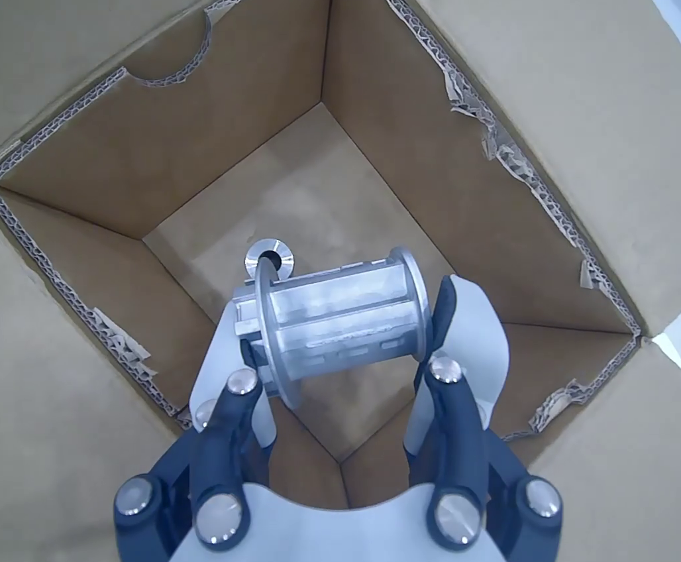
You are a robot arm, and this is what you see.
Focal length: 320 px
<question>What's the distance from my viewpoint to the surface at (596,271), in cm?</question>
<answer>18.7cm</answer>
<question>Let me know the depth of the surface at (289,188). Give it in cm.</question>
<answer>32.2cm</answer>
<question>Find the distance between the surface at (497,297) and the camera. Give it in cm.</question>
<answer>29.4cm</answer>
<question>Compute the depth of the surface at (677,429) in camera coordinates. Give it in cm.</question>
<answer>17.0cm</answer>
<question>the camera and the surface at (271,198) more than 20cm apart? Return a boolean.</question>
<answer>True</answer>
